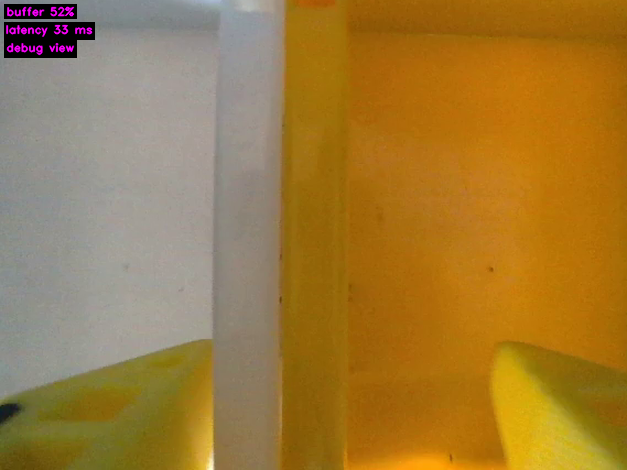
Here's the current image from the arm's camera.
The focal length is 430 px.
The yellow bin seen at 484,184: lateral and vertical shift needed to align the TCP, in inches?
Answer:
1.6 inches right and 0.6 inches up.
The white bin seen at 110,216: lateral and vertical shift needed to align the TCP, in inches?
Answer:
3.2 inches left and 0.2 inches up, roughly.
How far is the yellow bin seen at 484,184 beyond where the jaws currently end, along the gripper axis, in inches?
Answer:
Roughly 2.5 inches.
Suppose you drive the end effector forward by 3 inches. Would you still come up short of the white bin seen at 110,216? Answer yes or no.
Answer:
no
